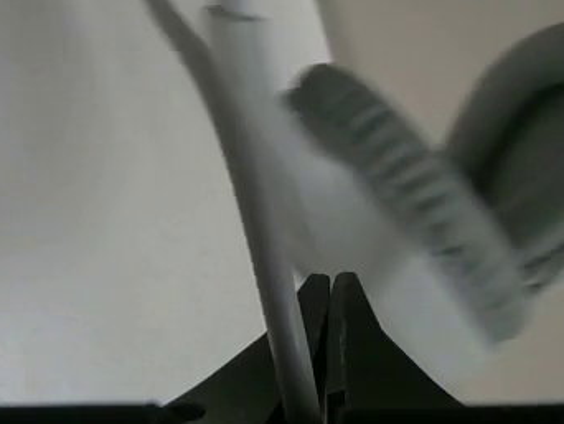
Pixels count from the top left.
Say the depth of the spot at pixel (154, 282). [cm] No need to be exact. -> 52
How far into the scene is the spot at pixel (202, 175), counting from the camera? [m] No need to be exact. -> 0.56
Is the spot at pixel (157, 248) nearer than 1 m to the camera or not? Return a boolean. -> true
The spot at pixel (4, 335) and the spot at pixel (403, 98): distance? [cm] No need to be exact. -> 40
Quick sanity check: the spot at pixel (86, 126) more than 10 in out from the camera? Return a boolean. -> true
